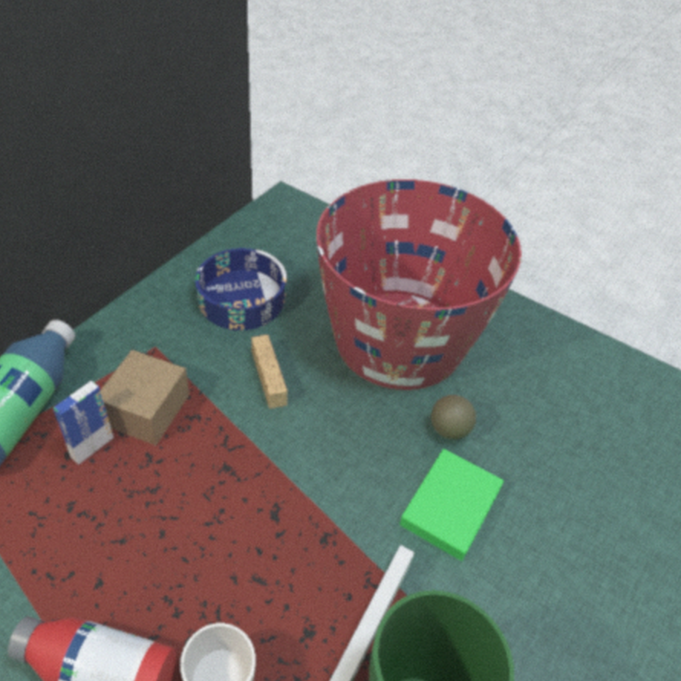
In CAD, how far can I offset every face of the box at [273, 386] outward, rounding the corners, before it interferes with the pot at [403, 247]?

Roughly 66 millimeters

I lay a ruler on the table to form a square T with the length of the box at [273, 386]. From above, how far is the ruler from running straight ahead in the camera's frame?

Roughly 72°

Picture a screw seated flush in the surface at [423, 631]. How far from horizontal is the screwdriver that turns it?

Roughly 7°

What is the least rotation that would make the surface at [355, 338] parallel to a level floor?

Roughly 78°

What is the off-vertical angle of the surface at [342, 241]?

Roughly 10°

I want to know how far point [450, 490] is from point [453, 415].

Roughly 70 millimeters

